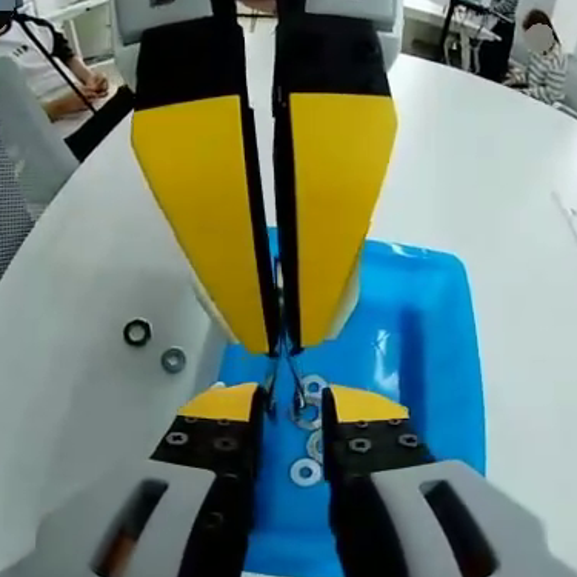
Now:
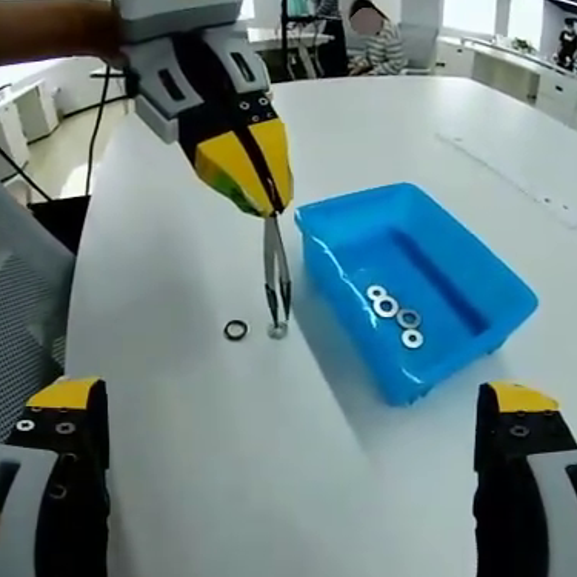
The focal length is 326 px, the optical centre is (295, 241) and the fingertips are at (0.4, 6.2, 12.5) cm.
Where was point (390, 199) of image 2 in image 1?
[430, 271]
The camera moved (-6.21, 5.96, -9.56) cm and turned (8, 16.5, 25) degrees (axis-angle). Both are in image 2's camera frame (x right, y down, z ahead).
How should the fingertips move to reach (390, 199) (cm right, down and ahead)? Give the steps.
Match in image 1: (430, 271)
Lens distortion: small
Corrected for the turn = (430, 271) rotated by (-8, -16.5, -25) degrees = (342, 275)
Disparity in y = 275 - 199 = 76 px
Pixels from centre = 275 - 241 = 34 px
Depth = (focal length × move down - pixels from centre × move ahead) / disparity = (326 × 5.96 - 34 × (-9.56)) / 76 = (1942.96 - (-325.04)) / 76 = 2268 / 76 = 29.8 cm
Right of the camera ≈ 8.9 cm
Down from the camera ≈ -3.9 cm
From the fingertips = (right, down, depth) - fingertips = (8.9, -3.9, 29.8) - (0.4, 6.2, 12.5) = (8.5, -10.1, 17.3) cm
Between the fingers? no
